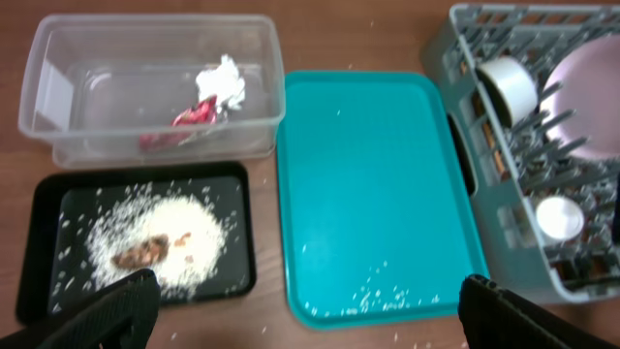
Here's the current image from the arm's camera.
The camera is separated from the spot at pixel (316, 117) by 0.540m.
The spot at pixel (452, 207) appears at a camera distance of 0.516m.
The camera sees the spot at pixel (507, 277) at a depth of 0.457m.
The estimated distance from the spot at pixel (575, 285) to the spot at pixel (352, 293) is 0.345m.
